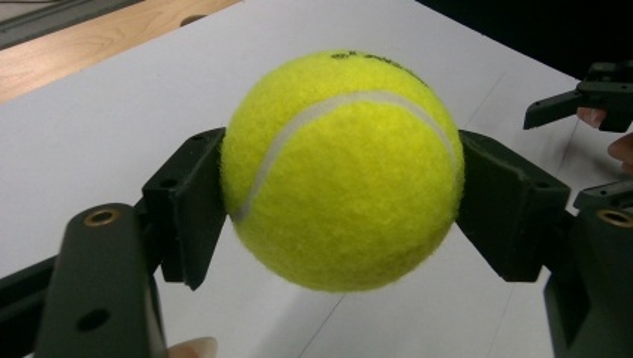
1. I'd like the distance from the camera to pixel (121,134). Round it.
26 cm
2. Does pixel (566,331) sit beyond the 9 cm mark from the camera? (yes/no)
no
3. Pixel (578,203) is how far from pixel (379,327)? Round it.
16 cm
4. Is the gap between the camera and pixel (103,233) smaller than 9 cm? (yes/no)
yes
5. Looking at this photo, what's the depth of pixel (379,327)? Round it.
20 cm
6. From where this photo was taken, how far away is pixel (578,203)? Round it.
22 cm
